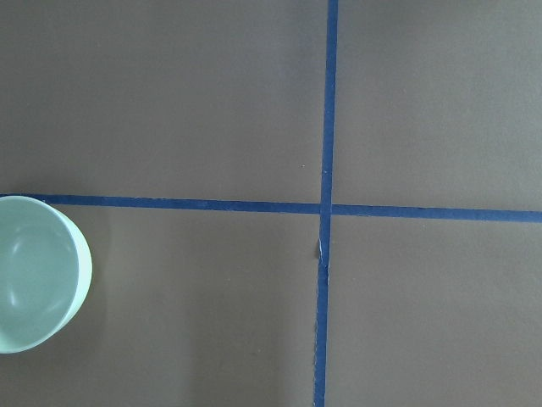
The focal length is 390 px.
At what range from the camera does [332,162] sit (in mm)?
377

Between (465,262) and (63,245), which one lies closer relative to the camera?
(465,262)

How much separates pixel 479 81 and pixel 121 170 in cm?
36.0

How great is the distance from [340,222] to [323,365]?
0.132 metres

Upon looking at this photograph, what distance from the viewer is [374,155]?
37.4 centimetres

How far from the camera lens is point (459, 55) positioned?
0.374 meters

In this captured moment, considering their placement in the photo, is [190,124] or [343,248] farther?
[190,124]

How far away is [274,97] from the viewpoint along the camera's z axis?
38.9cm

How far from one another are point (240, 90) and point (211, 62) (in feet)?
0.143

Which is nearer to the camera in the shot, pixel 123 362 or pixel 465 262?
pixel 465 262

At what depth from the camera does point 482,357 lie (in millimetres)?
348

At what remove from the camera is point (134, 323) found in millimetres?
383

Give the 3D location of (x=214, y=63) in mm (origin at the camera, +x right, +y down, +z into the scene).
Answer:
(-58, -141, 398)

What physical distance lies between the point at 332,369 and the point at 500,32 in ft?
1.166

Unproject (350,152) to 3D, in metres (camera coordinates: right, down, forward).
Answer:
(0.075, -0.048, 0.376)

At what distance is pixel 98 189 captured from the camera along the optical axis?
1.311 feet

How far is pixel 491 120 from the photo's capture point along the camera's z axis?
36.6 centimetres

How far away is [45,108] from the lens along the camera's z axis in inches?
16.27

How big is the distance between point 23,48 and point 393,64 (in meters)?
0.391

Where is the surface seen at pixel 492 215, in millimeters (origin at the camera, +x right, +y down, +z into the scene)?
(202, 12, 358)

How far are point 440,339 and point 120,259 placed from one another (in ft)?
1.026
